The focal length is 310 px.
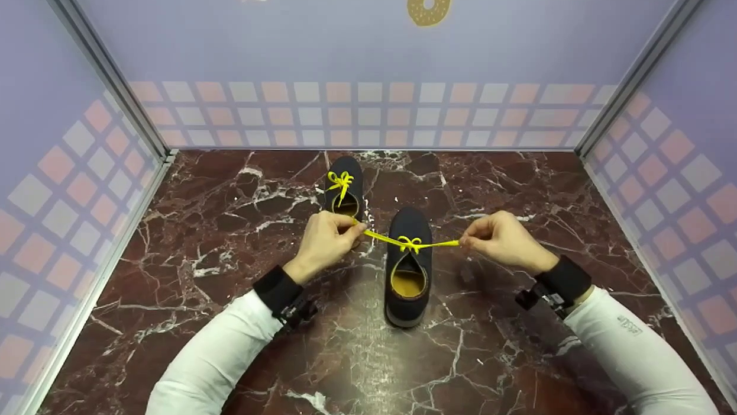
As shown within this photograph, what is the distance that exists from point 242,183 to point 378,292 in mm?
442

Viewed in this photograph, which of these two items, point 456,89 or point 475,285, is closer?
point 475,285

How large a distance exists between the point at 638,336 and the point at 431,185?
1.596ft

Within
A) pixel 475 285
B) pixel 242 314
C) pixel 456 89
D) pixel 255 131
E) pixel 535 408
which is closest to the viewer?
pixel 242 314

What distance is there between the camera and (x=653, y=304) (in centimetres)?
60.7

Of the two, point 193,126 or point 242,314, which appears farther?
point 193,126

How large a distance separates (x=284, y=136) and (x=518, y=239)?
64.8cm

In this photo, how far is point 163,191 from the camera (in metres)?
0.759

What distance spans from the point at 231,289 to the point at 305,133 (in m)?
0.458

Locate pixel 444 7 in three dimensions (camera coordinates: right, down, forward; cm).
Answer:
(15.6, -40.8, 64.7)

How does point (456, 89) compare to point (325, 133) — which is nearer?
point (456, 89)

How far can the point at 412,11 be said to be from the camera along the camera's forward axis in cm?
64.9

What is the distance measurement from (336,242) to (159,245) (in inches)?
16.56

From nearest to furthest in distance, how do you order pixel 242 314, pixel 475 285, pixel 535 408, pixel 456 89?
pixel 242 314, pixel 535 408, pixel 475 285, pixel 456 89

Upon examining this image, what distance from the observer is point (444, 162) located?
843mm

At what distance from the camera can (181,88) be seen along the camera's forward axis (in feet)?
2.484

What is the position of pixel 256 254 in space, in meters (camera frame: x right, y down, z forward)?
(-0.238, 0.100, 0.657)

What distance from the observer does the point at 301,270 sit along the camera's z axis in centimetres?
48.7

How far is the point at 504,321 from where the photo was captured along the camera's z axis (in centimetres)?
58.0

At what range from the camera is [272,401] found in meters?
0.486

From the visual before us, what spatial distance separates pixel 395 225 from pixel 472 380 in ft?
1.024

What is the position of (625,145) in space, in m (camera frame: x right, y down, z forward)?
(0.649, -0.155, 0.787)

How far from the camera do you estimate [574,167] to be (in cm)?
84.3
